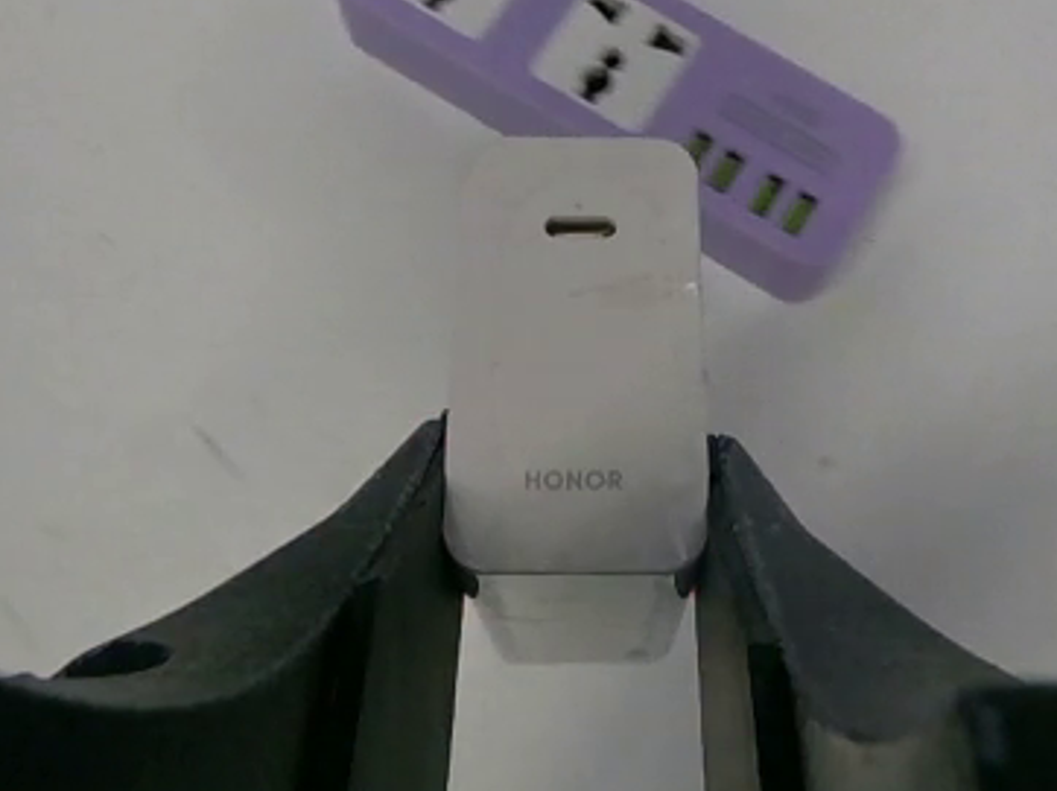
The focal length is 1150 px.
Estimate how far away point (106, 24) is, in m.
0.33
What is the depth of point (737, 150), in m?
0.30
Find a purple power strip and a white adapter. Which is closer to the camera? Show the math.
Purple power strip: at (489, 7), depth ≈ 30.5 cm
White adapter: at (573, 380), depth ≈ 13.0 cm
Compare the depths: 13.0 < 30.5
Answer: white adapter
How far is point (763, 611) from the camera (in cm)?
8.7
